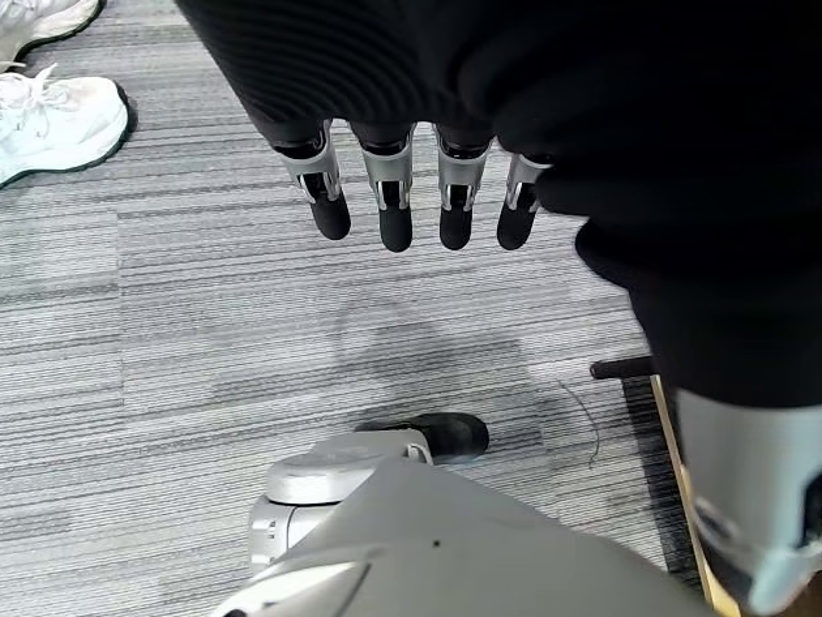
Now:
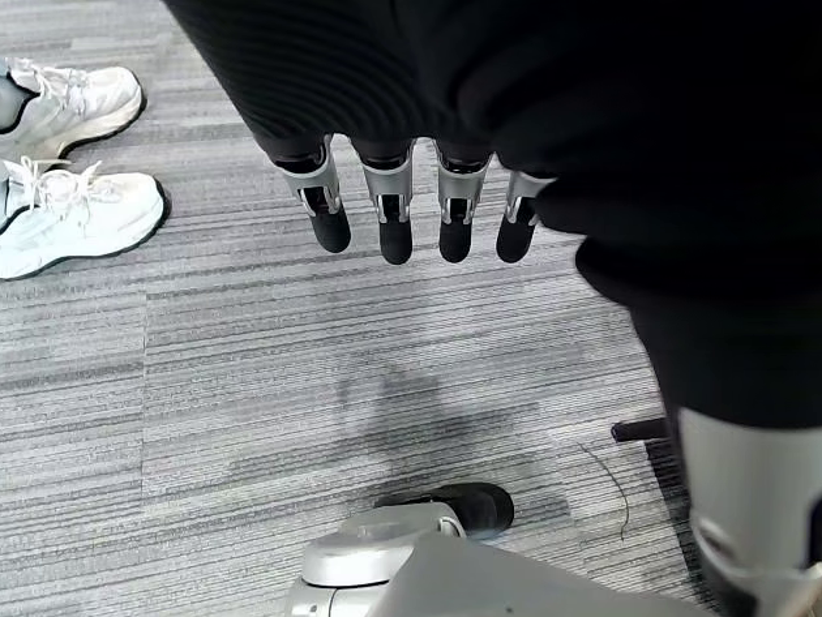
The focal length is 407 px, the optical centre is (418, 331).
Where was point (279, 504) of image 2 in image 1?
[262, 425]
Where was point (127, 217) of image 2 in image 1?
[88, 127]
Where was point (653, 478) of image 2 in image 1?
[626, 414]
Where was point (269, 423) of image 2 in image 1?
[250, 349]
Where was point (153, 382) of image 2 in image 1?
[129, 304]
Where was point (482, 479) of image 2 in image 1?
[459, 409]
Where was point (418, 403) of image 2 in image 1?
[400, 336]
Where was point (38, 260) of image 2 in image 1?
[0, 173]
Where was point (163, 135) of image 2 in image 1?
[127, 35]
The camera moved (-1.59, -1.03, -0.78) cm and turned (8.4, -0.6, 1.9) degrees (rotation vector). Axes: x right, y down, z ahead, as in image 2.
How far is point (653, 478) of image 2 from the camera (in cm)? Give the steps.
Match in image 1: (626, 414)
Lens distortion: small
With the camera's turn undone = (626, 414) rotated by (-8.4, 0.6, -1.9) degrees = (644, 472)
Parallax in x = 644 - 653 = -9 px, too small to triangulate
Depth by eye ≈ 51.7 cm
